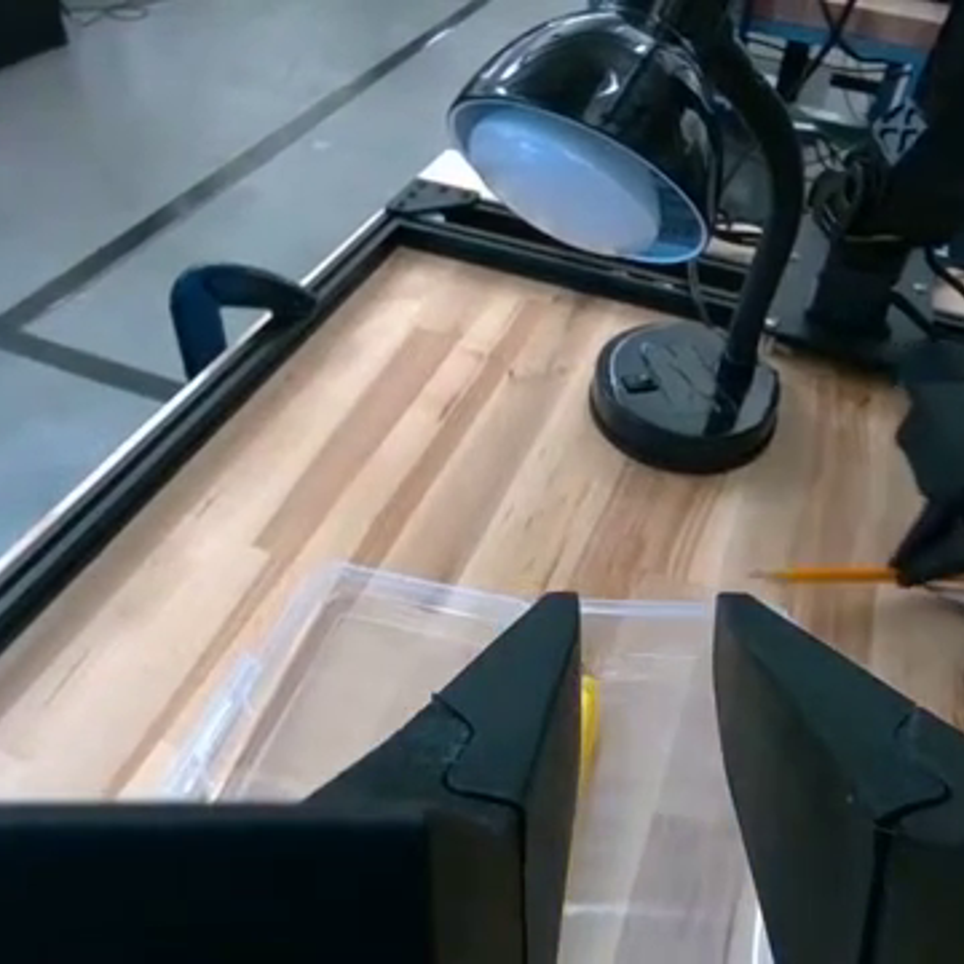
How far above or below the gripper's pointing line does the desk lamp near (614, 164) sit in the in-hand camera? Answer: 5.9 cm up
In this picture, how far from the camera is the desk lamp near (614, 164)? Answer: approximately 35.5 cm
